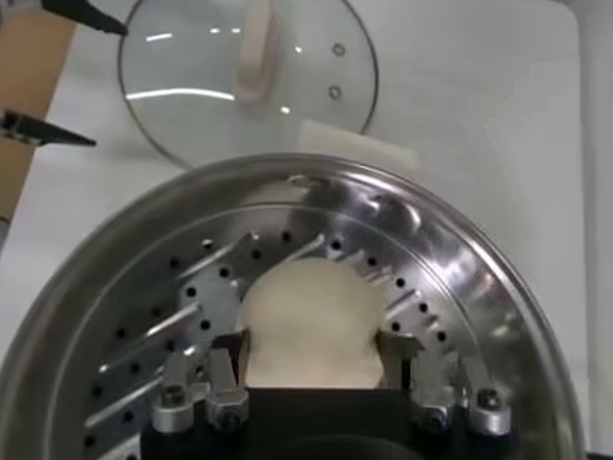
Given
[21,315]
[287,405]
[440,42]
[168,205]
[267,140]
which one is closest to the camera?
[287,405]

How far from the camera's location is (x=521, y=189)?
1.761ft

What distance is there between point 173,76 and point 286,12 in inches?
5.93

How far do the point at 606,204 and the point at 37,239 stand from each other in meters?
0.590

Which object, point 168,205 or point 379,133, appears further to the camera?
point 379,133

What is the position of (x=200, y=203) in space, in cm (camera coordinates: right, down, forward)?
(-6.7, -1.7, 29.8)

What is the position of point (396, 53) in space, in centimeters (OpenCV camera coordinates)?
(10.4, -20.5, 55.6)

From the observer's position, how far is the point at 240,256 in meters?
0.309

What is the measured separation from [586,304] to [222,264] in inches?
16.12

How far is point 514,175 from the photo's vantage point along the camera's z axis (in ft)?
1.771

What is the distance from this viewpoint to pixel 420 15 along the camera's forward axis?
1.891 feet

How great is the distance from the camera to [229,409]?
14.5 cm

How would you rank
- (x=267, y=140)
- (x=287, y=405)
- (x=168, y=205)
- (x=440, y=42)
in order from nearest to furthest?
(x=287, y=405) < (x=168, y=205) < (x=267, y=140) < (x=440, y=42)

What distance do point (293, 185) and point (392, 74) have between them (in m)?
0.307

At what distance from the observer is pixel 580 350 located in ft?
1.622

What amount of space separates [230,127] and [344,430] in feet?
1.306

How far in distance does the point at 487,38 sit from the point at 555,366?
0.447m

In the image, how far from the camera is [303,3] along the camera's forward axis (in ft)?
1.803

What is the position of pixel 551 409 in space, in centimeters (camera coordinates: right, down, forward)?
(13.4, 9.8, 26.3)

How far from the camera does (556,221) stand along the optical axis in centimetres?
53.4

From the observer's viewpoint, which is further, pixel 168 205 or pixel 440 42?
pixel 440 42

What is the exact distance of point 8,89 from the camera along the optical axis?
120.8 centimetres

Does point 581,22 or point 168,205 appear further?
point 581,22
